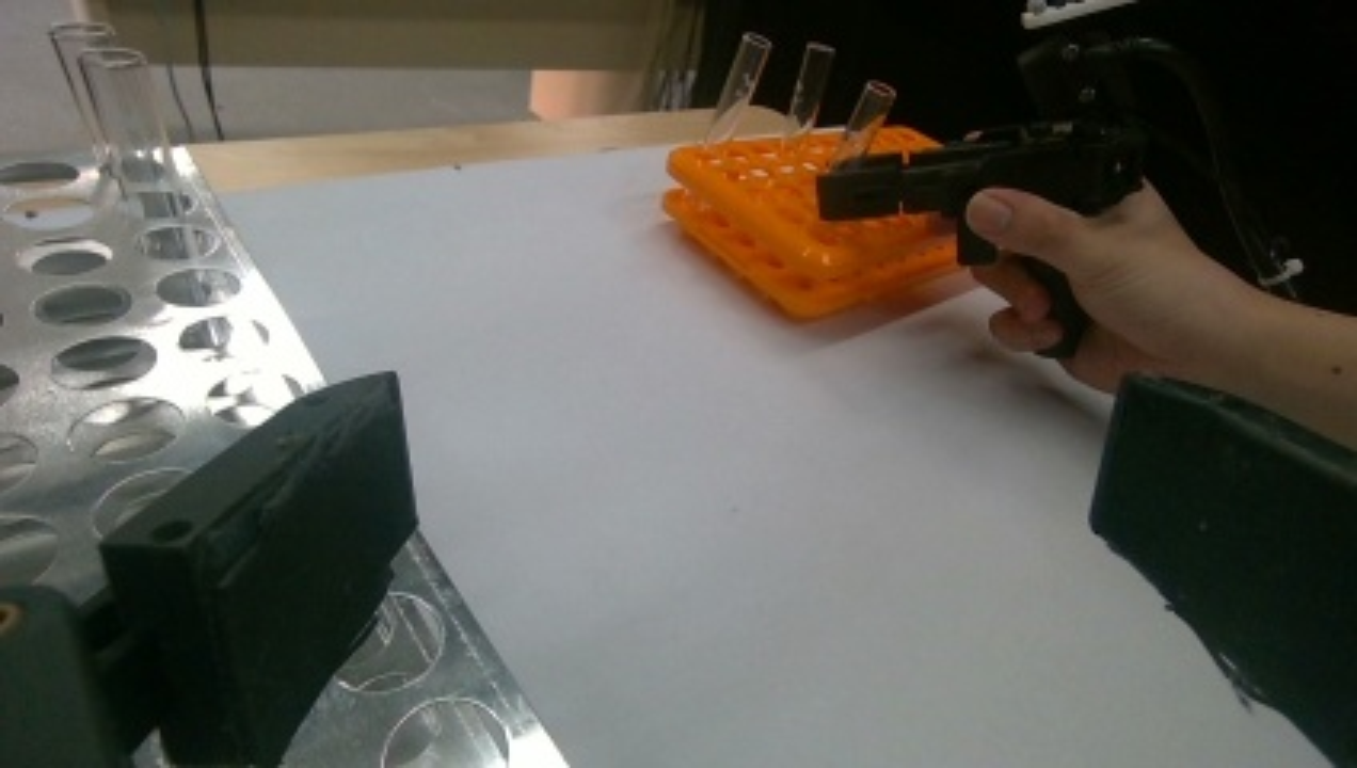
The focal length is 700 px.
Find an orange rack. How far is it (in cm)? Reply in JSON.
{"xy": [820, 264], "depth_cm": 33.8}
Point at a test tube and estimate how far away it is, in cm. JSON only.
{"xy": [750, 56], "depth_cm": 35.5}
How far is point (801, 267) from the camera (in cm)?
34.2
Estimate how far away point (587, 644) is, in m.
0.207
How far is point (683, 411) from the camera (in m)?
0.298
